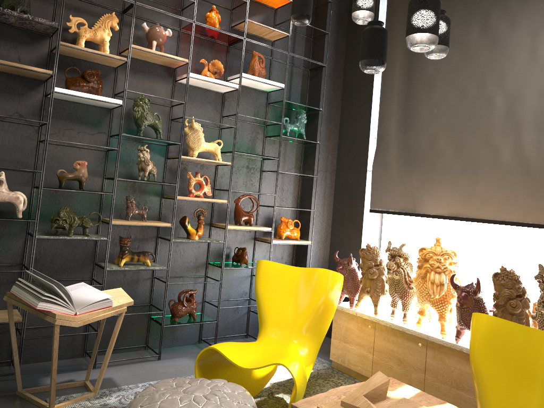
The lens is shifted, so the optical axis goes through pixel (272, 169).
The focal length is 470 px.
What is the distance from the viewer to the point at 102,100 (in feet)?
11.3

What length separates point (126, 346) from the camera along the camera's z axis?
382 centimetres

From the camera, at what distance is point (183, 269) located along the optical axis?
412cm

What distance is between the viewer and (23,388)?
9.84ft

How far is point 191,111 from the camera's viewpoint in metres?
4.16

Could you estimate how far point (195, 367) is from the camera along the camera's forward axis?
111 inches

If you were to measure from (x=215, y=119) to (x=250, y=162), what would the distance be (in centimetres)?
54

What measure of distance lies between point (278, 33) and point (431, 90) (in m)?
1.50

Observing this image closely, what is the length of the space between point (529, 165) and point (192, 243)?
2751mm

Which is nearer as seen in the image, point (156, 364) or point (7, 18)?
point (7, 18)

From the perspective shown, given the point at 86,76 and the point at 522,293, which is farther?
the point at 86,76

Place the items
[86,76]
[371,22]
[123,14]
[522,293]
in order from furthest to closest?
[123,14] → [86,76] → [522,293] → [371,22]

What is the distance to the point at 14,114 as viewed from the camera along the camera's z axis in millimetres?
3343

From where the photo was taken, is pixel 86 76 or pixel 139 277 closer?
pixel 86 76

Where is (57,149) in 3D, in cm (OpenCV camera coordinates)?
(-160, -16, 351)

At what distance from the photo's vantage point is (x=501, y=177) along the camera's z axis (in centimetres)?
350

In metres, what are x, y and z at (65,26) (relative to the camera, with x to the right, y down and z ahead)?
(-1.56, -1.08, 3.54)

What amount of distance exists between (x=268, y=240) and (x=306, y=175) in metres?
0.74

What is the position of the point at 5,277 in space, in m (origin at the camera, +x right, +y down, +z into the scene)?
(-1.88, 0.75, 3.31)

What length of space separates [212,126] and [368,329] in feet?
7.13

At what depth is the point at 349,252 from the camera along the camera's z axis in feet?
15.3

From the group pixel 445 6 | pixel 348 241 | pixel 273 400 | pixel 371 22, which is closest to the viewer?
pixel 371 22

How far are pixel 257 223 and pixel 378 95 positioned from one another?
5.72 feet
